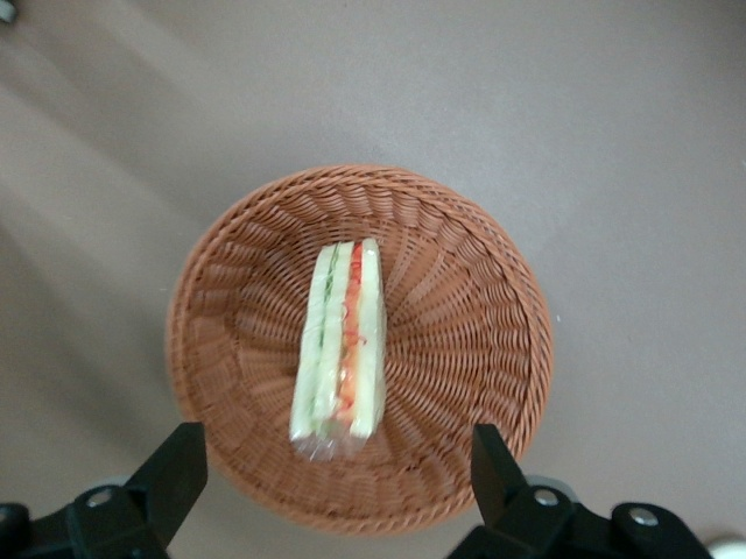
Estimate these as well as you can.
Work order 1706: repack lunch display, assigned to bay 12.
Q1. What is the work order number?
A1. The work order number is 1706.

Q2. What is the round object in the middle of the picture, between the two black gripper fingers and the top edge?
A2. A brown wicker basket

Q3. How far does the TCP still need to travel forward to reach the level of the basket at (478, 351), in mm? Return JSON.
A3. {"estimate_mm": 210}

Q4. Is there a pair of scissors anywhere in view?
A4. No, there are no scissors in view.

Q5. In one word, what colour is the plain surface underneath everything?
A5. Grey

